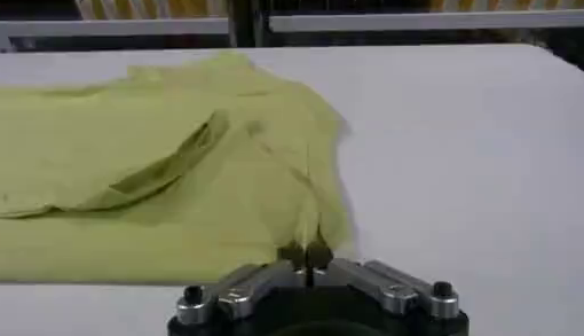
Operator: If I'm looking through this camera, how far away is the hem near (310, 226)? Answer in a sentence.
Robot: Its depth is about 24.5 centimeters.
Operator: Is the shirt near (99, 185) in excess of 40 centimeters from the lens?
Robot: No.
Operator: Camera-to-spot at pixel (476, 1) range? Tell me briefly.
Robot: Around 97.7 centimeters.
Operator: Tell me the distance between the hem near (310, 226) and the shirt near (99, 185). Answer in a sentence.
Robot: My estimate is 16.9 centimeters.
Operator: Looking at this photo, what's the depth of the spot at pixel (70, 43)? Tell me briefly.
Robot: Approximately 126.7 centimeters.
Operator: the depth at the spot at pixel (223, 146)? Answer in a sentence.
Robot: The camera is 33.0 centimeters from the spot at pixel (223, 146).
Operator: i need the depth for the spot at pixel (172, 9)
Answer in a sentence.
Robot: The camera is 103.0 centimeters from the spot at pixel (172, 9).
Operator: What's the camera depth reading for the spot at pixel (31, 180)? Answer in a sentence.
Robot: I'd say 30.4 centimeters.
